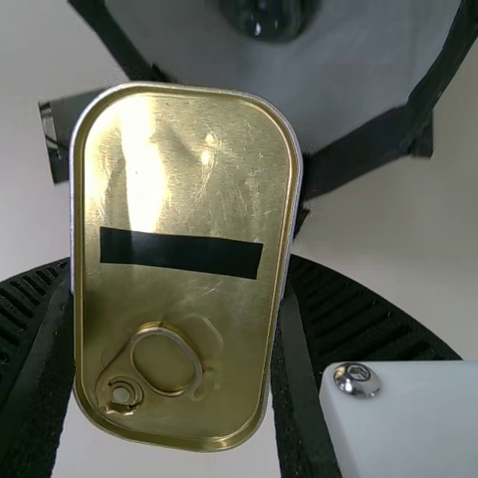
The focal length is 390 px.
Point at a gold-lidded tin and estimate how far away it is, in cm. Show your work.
Position in the image: (184, 199)
Edges: (151, 443), (194, 87)
Apparent span = sqrt((194 - 151)**2 + (443 - 87)**2) = 359 px
Actual span ~ 9.3 cm
Depth = focal length * actual span / apparent span = 390 * 9.3 / 359 = 10.1 cm
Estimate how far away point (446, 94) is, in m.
0.304
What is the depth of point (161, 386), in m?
0.103
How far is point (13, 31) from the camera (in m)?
0.323
